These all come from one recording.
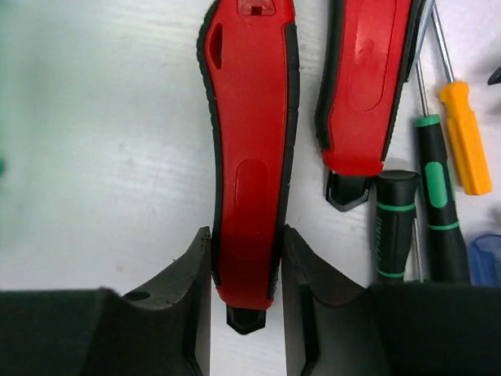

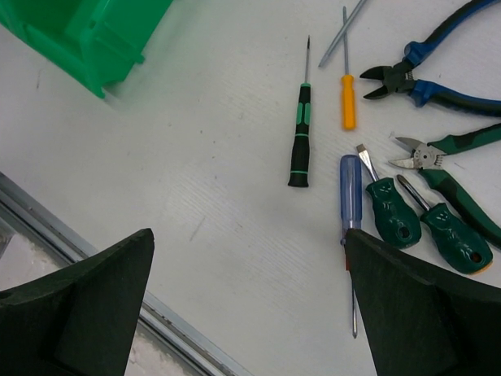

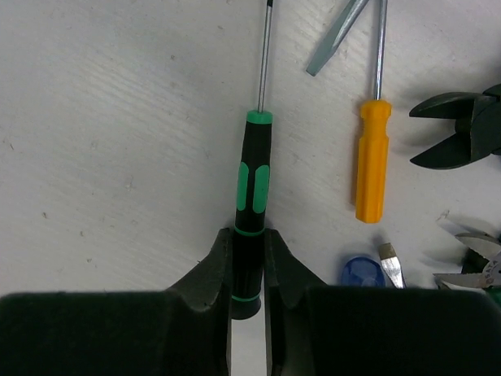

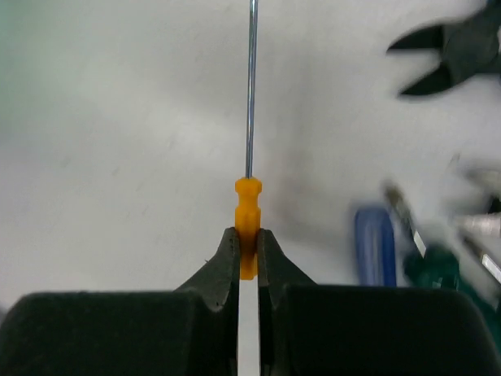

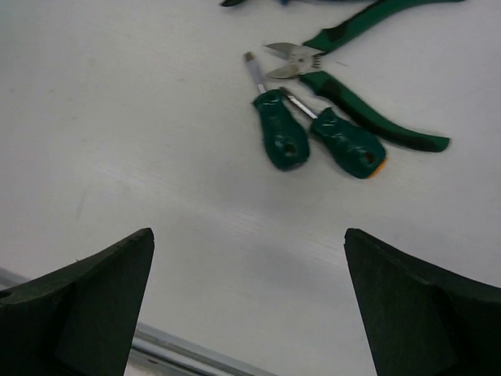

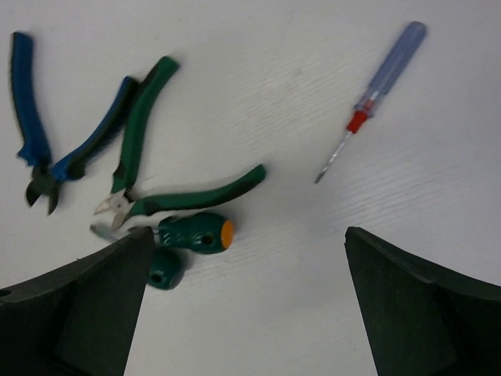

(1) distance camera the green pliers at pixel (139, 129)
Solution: 0.259 meters.
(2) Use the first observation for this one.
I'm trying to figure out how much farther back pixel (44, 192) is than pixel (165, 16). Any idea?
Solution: 0.026 meters.
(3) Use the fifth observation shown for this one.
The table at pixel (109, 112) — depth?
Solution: 0.268 meters.
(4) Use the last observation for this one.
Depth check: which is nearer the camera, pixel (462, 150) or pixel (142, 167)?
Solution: Pixel (462, 150).
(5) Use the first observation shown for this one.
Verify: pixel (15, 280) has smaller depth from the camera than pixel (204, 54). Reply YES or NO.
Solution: NO.
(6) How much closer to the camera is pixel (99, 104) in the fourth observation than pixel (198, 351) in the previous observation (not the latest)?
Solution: 0.084 meters.
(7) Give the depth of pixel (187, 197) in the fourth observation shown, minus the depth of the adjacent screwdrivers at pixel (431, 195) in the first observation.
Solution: 0.064 meters.
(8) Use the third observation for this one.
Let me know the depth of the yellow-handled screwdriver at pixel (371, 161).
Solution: 0.126 meters.
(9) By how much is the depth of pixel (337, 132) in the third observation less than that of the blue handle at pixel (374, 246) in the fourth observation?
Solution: 0.037 meters.
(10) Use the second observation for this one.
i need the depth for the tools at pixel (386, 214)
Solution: 0.263 meters.
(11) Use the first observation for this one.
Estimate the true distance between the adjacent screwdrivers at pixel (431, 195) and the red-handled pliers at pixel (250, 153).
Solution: 0.084 meters.
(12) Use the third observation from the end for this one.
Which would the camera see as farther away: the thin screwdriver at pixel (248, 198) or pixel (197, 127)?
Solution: Pixel (197, 127).
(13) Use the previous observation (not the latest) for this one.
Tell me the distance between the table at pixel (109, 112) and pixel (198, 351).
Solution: 0.225 meters.
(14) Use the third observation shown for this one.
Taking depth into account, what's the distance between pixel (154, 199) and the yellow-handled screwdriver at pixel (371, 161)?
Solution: 0.094 meters.
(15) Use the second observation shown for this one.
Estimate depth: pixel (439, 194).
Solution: 0.274 meters.
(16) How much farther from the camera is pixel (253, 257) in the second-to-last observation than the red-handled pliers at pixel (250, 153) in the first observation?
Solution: 0.148 meters.
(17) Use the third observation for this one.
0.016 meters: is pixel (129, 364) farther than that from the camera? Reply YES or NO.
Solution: YES.
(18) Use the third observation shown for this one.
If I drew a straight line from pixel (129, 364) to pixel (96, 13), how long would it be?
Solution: 0.119 meters.
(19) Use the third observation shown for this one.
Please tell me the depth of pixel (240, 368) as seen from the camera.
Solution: 0.192 meters.
